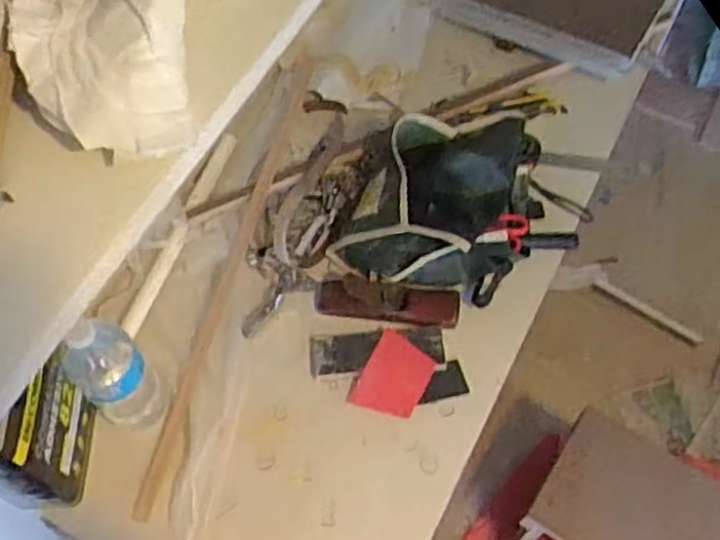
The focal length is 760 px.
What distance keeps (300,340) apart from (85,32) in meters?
0.662

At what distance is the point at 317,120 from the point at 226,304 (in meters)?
0.357

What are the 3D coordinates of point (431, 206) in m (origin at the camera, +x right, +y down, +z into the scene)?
(0.102, -0.091, 1.087)

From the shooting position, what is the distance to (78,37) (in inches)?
17.57

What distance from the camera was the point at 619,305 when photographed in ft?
6.897

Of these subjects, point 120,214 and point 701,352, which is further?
point 701,352

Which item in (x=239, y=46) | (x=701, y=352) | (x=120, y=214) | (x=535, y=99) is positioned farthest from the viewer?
(x=701, y=352)

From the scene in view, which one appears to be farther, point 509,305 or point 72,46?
point 509,305

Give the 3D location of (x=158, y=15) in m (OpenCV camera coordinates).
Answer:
(-0.118, -0.149, 0.445)

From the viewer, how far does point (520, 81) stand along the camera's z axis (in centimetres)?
122.8

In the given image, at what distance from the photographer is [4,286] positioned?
0.415 m

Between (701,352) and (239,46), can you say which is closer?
(239,46)

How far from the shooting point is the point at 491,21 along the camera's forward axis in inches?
50.82

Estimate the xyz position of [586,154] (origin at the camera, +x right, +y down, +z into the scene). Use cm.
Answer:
(36.7, -18.7, 123.3)

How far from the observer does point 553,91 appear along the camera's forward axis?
3.969 ft

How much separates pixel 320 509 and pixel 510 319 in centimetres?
36.2

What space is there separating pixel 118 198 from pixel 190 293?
2.155 ft

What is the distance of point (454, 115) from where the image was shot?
3.941 feet

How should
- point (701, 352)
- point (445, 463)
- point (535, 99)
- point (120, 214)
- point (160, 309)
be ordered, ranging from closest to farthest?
point (120, 214) < point (445, 463) < point (160, 309) < point (535, 99) < point (701, 352)

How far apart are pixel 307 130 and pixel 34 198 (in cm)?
81.9

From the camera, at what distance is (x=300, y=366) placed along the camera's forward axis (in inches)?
41.06

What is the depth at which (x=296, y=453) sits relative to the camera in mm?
989

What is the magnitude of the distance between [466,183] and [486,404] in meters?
0.301
